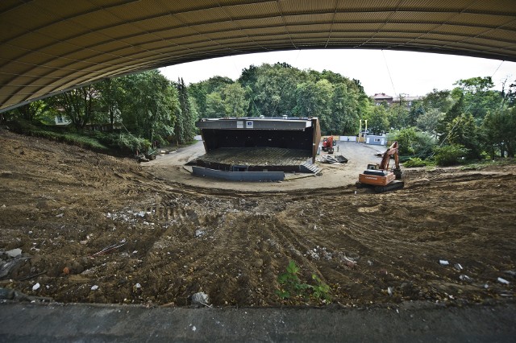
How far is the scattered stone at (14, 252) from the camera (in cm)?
488.3
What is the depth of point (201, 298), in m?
3.635
